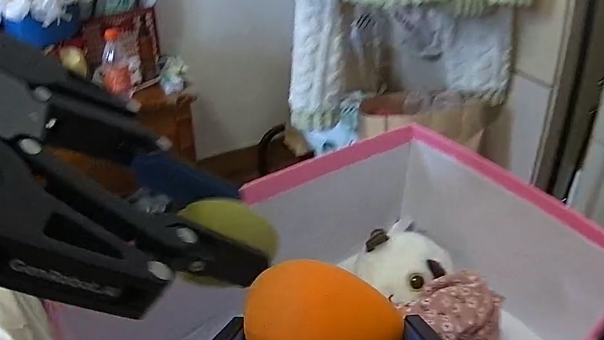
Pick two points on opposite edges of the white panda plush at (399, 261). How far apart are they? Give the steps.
True span ≈ 4.7 cm
Endpoints: (368, 239), (427, 282)
Apparent span = sqrt((427 - 368)^2 + (282 - 239)^2) = 73 px
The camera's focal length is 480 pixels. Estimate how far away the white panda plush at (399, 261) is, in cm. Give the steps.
Depth = focal length * true span / apparent span = 480 * 4.7 / 73 = 30.9 cm
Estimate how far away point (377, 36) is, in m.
1.487
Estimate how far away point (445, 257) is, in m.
0.307
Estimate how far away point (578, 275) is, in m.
0.280
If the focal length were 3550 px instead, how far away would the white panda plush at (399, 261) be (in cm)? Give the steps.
Depth = focal length * true span / apparent span = 3550 * 4.7 / 73 = 228.6 cm
